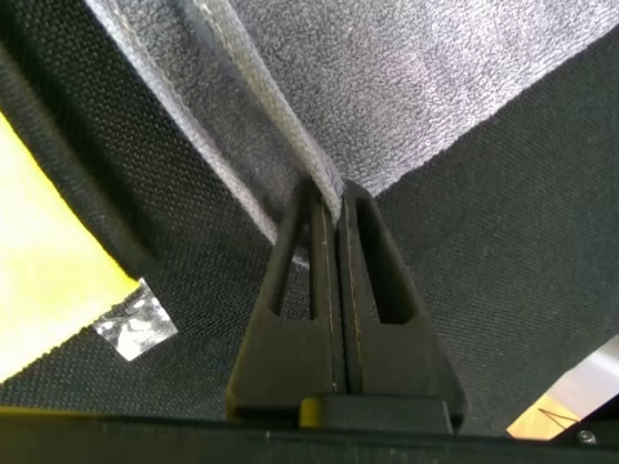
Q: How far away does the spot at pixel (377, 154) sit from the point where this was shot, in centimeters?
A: Roughly 14.3 centimeters from the viewpoint.
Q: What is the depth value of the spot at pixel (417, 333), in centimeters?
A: About 8.8 centimeters.
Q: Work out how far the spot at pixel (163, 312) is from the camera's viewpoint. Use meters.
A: 0.119 meters, roughly.
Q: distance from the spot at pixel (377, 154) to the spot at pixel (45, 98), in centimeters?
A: 9.8 centimeters or so.
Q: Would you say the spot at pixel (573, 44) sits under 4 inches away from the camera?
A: no
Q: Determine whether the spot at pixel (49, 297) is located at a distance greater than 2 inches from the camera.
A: yes
